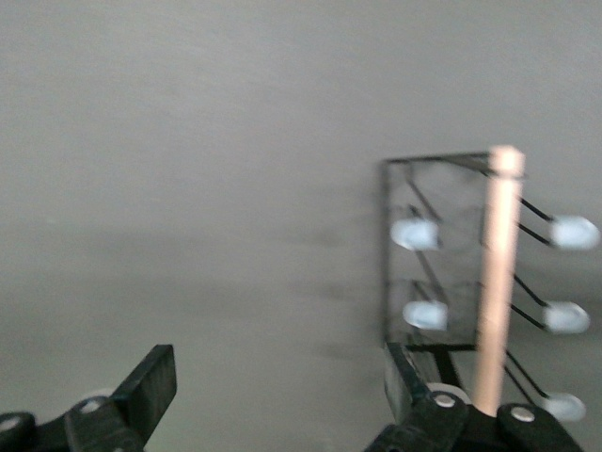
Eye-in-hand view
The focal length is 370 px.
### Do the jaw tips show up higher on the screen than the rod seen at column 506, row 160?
no

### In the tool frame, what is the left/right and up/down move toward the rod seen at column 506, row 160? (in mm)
140 mm right, then 100 mm up

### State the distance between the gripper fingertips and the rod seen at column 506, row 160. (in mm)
188 mm

